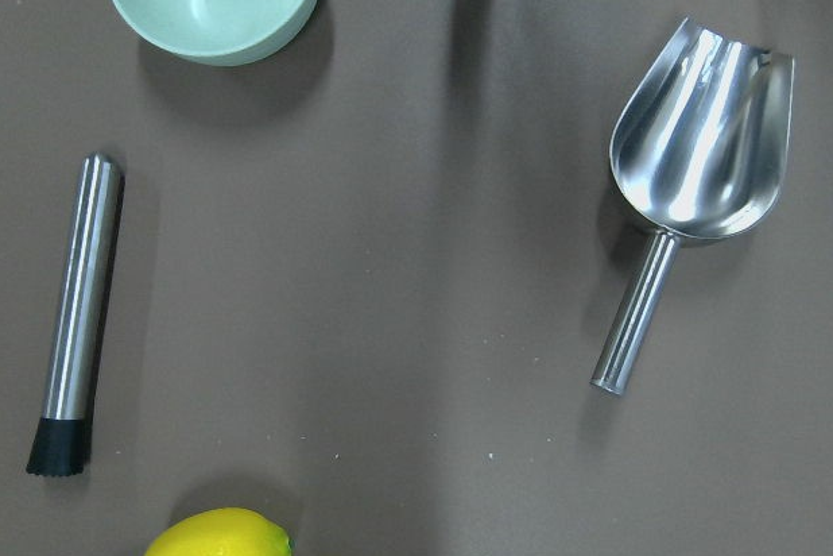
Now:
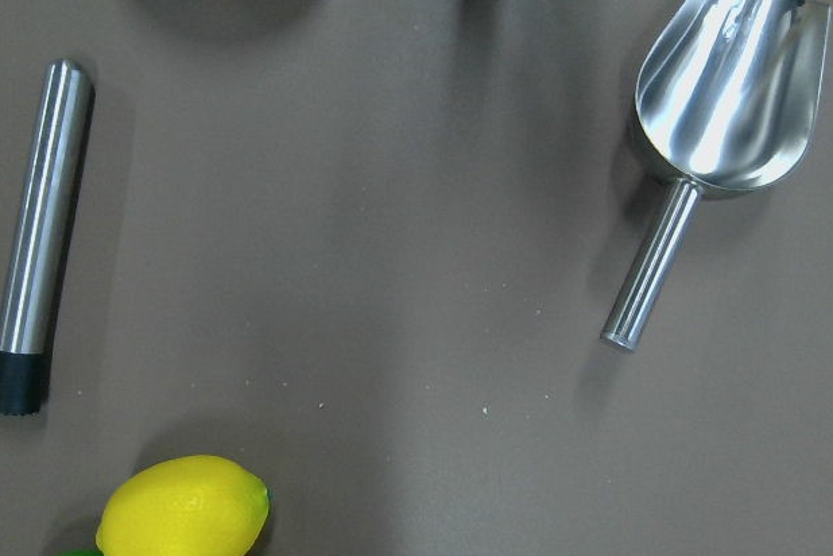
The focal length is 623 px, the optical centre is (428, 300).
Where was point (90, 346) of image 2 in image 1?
[127, 409]
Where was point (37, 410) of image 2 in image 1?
[80, 471]
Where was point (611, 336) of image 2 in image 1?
[599, 383]
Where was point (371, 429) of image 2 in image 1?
[384, 477]
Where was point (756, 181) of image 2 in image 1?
[730, 228]
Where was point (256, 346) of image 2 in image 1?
[275, 403]
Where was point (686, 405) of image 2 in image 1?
[685, 442]
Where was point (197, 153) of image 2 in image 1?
[216, 228]
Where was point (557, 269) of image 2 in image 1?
[551, 317]
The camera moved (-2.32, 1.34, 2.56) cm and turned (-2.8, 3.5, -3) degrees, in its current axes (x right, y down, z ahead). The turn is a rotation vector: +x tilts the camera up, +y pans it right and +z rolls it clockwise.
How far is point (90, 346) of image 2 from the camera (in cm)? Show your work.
In image 1: (127, 409)
Lens distortion: small
Corrected for the turn = (127, 409) rotated by (2.8, -3.5, 3) degrees = (76, 364)
Parallax in y = 364 − 346 = 18 px
Pixels from centre = 364 − 300 = 64 px
Depth = (focal length × move down − pixels from centre × move ahead) / parallax = (623 × 1.34 − 64 × 2.56) / 18 = (834.82 − 163.84) / 18 = 670.98 / 18 = 37.3 cm
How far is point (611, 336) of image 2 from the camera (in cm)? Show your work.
In image 1: (599, 383)
Lens distortion: small
Corrected for the turn = (599, 383) rotated by (2.8, -3.5, 3) degrees = (554, 359)
Parallax in x = 554 − 611 = -57 px
Pixels from centre = 554 − 428 = 126 px
Depth = (focal length × move right − pixels from centre × move ahead) / parallax = (623 × (-2.32) − 126 × 2.56) / (-57) = (-1445.36 − 322.56) / (-57) = -1767.92 / (-57) = 31.0 cm
